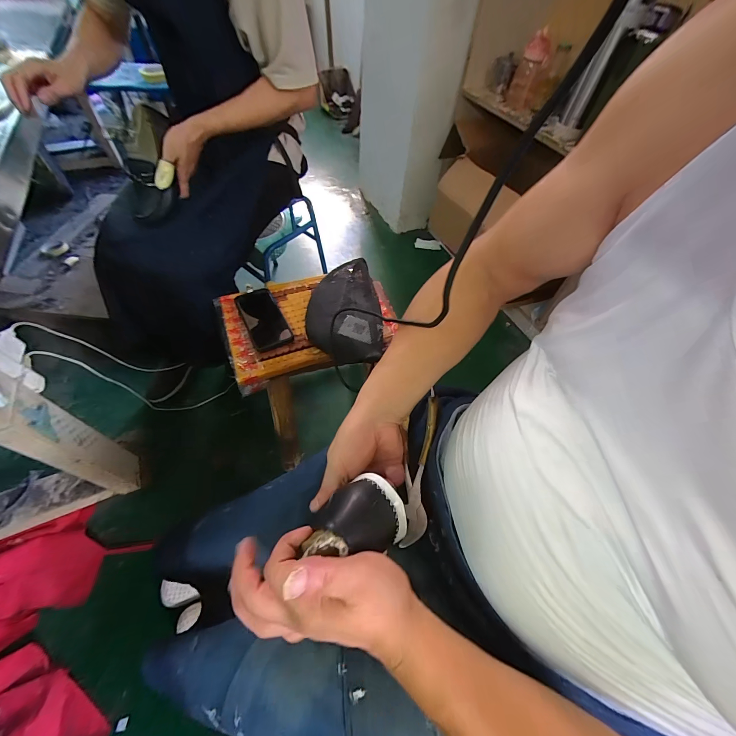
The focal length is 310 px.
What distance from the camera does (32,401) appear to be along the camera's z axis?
0.576 metres

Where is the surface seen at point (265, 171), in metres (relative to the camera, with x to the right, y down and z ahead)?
(-0.250, -0.478, 0.765)

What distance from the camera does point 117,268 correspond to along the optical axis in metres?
0.738

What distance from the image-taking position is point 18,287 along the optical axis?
1079 millimetres

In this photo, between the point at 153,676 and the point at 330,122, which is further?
the point at 330,122

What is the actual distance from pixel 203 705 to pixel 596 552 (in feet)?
1.311

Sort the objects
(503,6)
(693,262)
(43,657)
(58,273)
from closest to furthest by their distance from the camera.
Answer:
1. (693,262)
2. (43,657)
3. (503,6)
4. (58,273)

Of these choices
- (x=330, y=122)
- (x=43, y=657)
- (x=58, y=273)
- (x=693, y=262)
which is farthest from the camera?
(x=330, y=122)

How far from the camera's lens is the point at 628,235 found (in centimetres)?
19.6

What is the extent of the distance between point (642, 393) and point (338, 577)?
0.743 ft

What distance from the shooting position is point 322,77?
1963mm

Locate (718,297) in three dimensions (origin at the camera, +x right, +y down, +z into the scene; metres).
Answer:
(0.180, -0.036, 0.162)

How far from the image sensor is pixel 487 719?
213 millimetres

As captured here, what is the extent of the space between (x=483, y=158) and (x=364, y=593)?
125.1cm

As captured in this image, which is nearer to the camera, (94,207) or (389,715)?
(389,715)

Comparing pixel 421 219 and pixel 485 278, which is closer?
pixel 485 278

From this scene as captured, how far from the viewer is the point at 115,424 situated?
3.248 ft

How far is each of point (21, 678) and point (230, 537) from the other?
2.194 feet

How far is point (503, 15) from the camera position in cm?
94.4

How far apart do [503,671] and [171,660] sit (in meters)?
0.338

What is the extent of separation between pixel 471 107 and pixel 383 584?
133.6 cm

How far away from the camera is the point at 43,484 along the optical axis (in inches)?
30.02

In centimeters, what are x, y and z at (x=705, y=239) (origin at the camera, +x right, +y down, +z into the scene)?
(17.8, -6.8, 16.6)
